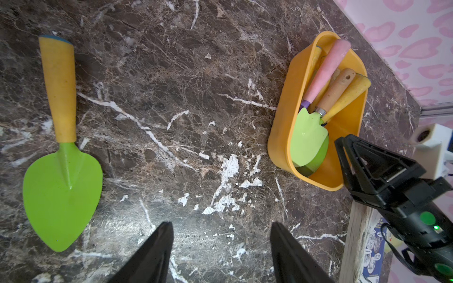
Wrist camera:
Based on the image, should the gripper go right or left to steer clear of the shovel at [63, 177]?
right

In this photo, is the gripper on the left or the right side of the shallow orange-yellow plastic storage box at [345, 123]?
left

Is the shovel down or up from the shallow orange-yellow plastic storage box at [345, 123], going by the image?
down

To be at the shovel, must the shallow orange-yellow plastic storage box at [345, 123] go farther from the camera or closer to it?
closer

